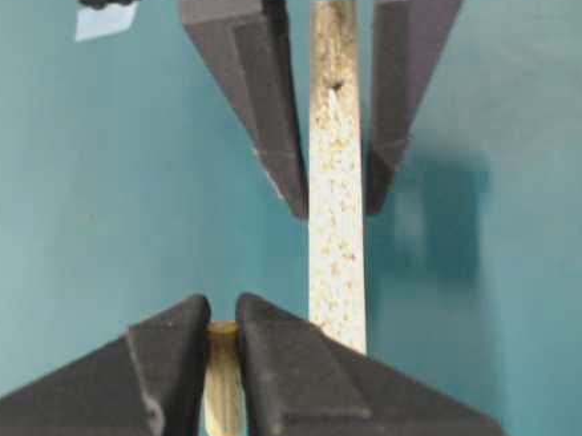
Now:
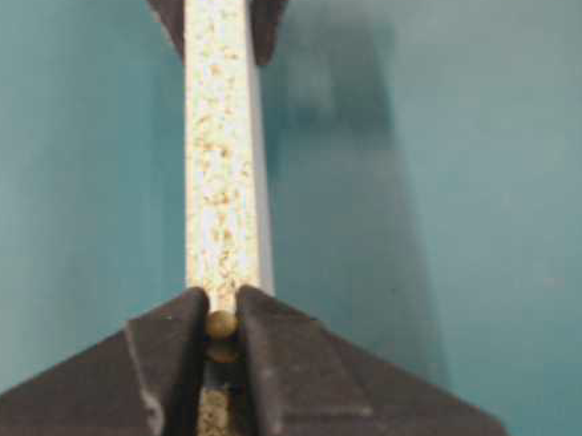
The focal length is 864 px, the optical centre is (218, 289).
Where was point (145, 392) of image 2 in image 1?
on the gripper
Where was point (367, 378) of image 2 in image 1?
on the gripper
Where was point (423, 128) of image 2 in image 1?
hidden
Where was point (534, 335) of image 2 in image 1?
out of view
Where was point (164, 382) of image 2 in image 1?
on the gripper
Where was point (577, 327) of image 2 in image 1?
out of view
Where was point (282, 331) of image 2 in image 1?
on the gripper
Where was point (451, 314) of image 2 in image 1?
out of view
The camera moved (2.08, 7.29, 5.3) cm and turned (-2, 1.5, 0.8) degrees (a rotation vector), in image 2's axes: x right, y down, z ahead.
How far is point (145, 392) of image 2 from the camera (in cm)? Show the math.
In image 1: it moves with the camera, so can't triangulate
Depth by eye ≈ 9.4 cm
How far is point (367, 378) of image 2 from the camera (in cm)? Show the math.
In image 1: it moves with the camera, so can't triangulate
Depth by eye ≈ 9.8 cm
